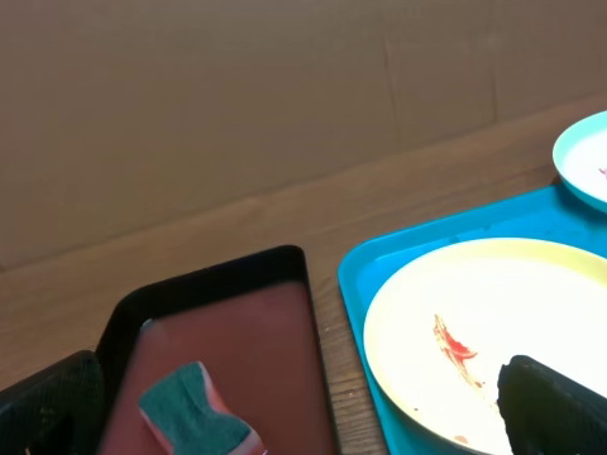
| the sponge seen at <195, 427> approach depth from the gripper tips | 107 mm |
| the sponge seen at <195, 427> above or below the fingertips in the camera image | Below |
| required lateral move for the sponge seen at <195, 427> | Left |
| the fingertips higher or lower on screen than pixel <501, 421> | Higher |
